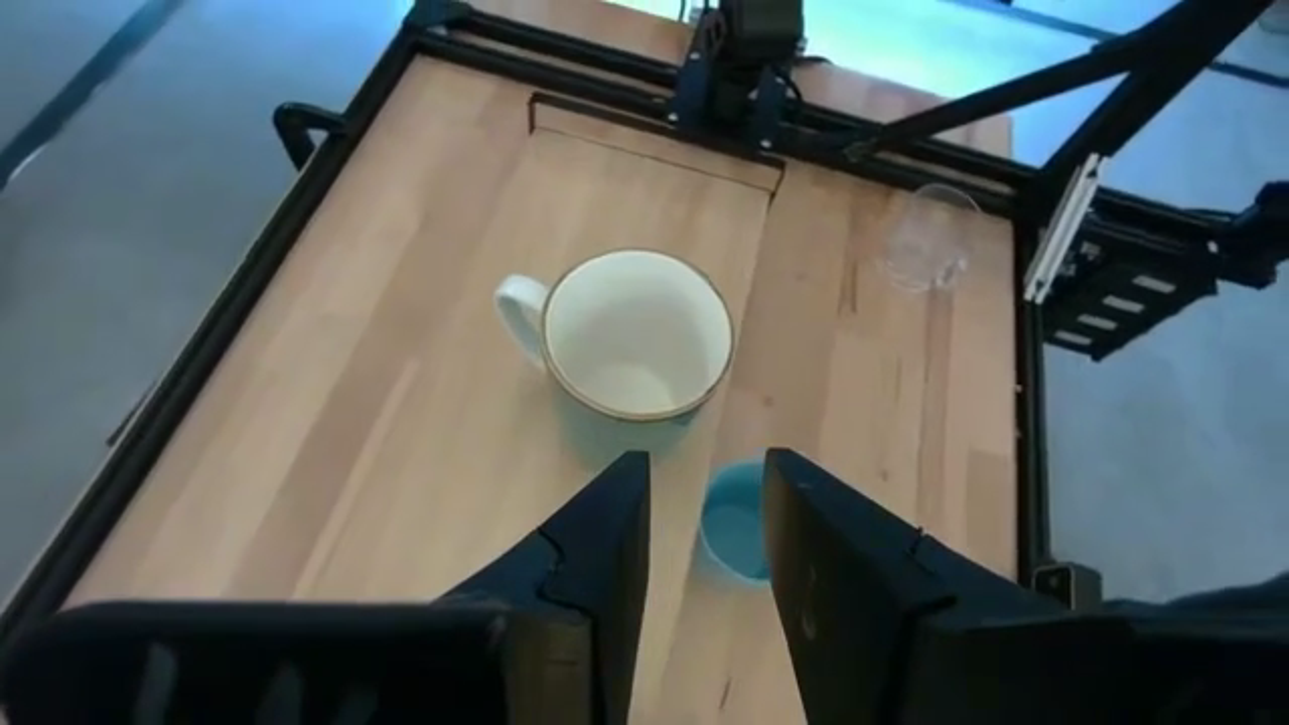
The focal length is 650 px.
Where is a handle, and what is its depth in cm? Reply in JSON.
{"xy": [520, 293], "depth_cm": 34.7}
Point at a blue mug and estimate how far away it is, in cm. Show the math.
Position in the image: (732, 522)
Opposite edges: (730, 467), (735, 581)
Apparent size = sqrt((735 - 730)^2 + (581 - 467)^2) = 114 px
True size: about 8.0 cm
Distance from the camera = focal length * true size / apparent size = 650 * 8.0 / 114 = 45.6 cm
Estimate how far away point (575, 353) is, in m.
0.309
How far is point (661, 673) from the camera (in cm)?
35.9
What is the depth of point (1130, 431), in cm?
159.7
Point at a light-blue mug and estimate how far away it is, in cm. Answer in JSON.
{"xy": [625, 331], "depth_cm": 32.0}
